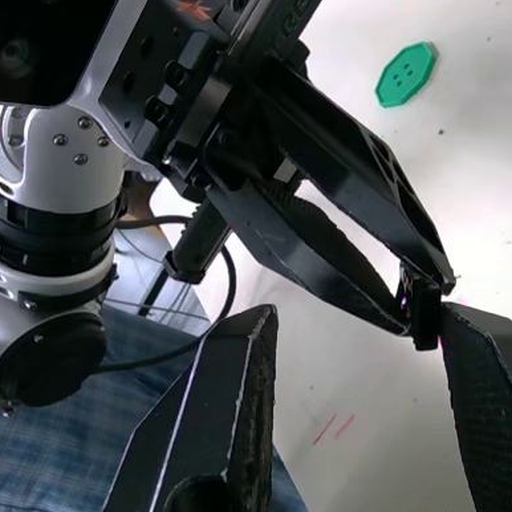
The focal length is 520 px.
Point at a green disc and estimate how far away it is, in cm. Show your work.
Position in the image: (406, 73)
Opposite edges: (380, 100), (433, 47)
Size in pixels = √((433 - 380)² + (100 - 47)²) = 75 px
True size ≈ 4.6 cm
Distance from the camera = focal length × true size / size in pixels = 520 × 4.6 / 75 = 31.9 cm
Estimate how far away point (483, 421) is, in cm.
7.6
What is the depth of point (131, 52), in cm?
13.1
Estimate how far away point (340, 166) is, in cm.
11.2
